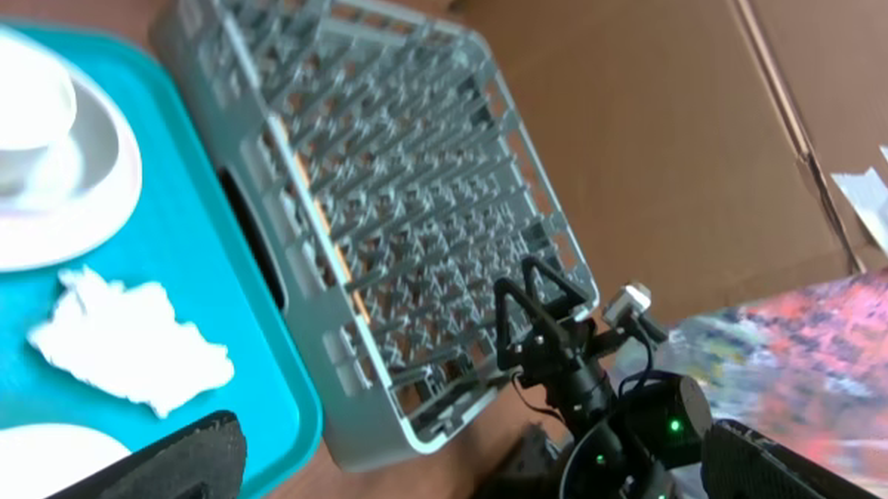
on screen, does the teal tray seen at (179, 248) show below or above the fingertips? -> above
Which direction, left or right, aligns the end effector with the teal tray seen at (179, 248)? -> left
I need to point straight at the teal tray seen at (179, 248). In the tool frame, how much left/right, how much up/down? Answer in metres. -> left by 0.25, then down by 0.09
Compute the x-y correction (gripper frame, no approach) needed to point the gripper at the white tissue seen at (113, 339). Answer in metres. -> left by 0.25, then down by 0.12
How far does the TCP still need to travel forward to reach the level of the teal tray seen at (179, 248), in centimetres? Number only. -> 30
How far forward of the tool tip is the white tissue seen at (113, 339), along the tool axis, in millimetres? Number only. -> 198
